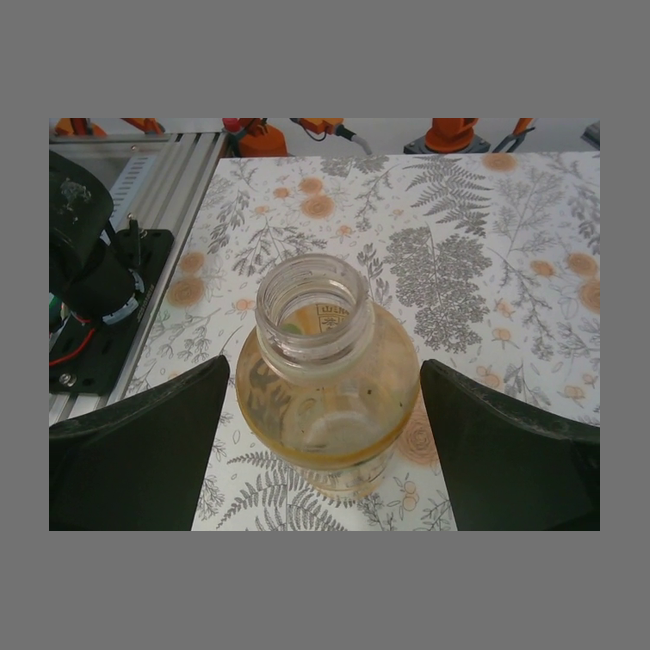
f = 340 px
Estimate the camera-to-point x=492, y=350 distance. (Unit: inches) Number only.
11.6
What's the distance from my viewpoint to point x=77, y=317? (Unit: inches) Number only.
12.7
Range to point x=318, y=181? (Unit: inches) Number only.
17.1
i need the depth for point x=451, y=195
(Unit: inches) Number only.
15.8
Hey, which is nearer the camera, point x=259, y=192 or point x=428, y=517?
point x=428, y=517
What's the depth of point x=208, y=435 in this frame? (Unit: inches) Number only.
5.0
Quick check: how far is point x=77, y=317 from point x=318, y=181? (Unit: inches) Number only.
12.2
